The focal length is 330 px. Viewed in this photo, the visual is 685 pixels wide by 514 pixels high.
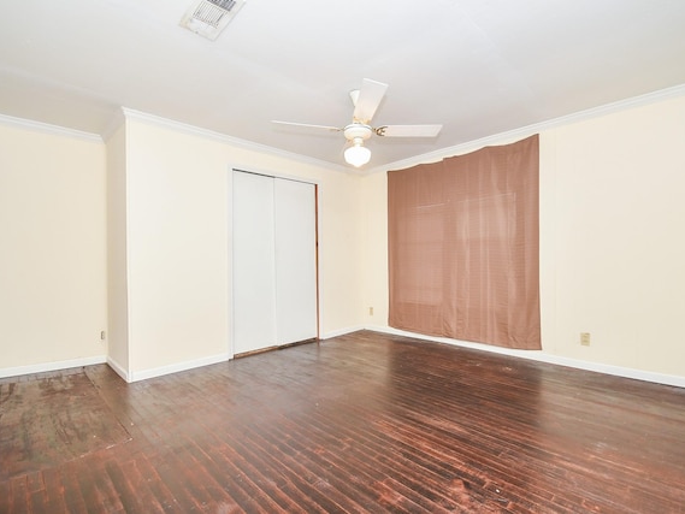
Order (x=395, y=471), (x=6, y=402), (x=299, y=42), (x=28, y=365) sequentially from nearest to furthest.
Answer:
1. (x=395, y=471)
2. (x=299, y=42)
3. (x=6, y=402)
4. (x=28, y=365)

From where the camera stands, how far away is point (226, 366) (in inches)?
147

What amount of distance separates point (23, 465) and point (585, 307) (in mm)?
4629

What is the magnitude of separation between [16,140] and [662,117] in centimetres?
624

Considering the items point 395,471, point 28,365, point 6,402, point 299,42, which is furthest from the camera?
point 28,365

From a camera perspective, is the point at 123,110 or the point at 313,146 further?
the point at 313,146

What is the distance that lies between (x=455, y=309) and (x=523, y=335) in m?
0.84

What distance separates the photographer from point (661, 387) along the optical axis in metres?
2.83

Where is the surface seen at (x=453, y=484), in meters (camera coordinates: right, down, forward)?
(0.58, 1.19, 1.70)

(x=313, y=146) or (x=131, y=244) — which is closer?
(x=131, y=244)

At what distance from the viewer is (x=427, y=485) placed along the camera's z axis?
170 centimetres

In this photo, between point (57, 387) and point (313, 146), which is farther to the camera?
point (313, 146)

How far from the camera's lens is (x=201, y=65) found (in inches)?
98.0

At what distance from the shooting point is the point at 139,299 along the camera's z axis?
3345mm

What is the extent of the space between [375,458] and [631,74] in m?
3.46

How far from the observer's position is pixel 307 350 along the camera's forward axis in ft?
14.3

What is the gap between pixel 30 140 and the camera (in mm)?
3548

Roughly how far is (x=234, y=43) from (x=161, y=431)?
2.69 meters

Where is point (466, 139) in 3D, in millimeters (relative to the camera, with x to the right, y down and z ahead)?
(1530, -1449, 4001)

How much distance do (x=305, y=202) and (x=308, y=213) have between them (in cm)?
17

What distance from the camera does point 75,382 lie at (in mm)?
3326

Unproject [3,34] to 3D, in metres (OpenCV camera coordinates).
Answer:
(-2.12, -1.40, 2.15)

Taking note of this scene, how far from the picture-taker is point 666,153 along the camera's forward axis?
287 cm
